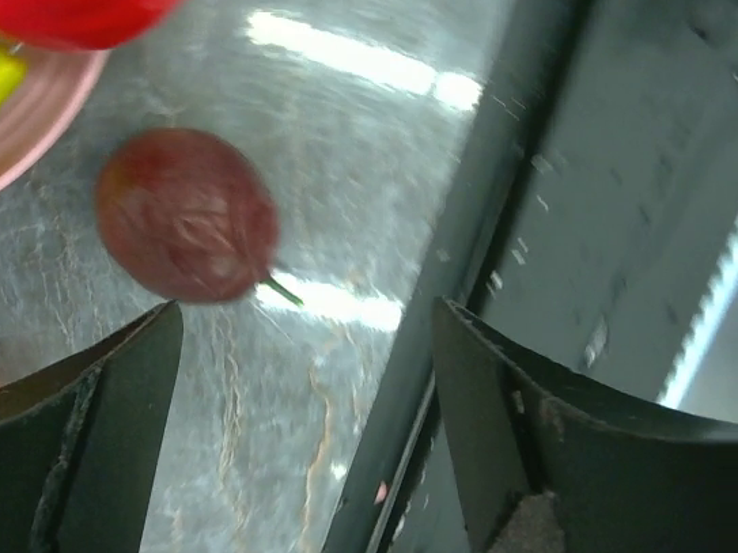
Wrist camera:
**If this photo were rotated 180 degrees, which side would the plate at (38, 113) be on, left or right?
a: right
b: left**
a

**Hit the plate at (38, 113) sideways toward the farthest side edge of the frame. Which way is that, right or left?
a: right
b: left**
a

